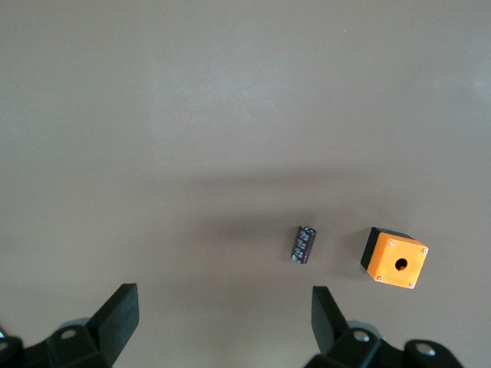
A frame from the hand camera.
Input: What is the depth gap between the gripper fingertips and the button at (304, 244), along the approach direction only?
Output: 0.350 meters.
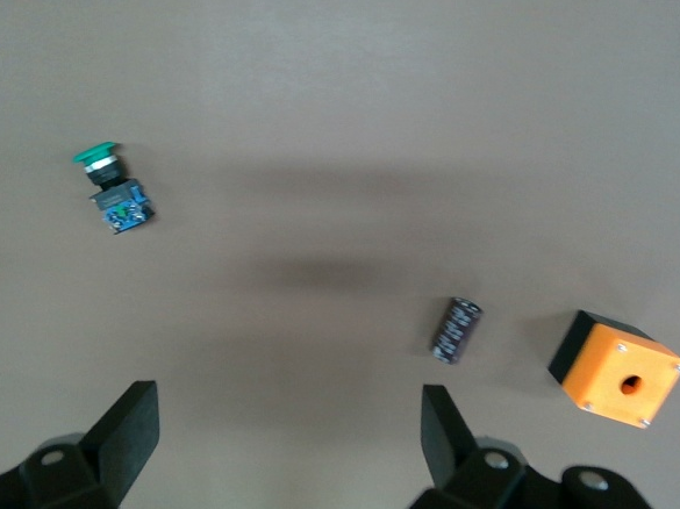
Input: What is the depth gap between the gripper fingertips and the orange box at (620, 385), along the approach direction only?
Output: 0.238 meters.
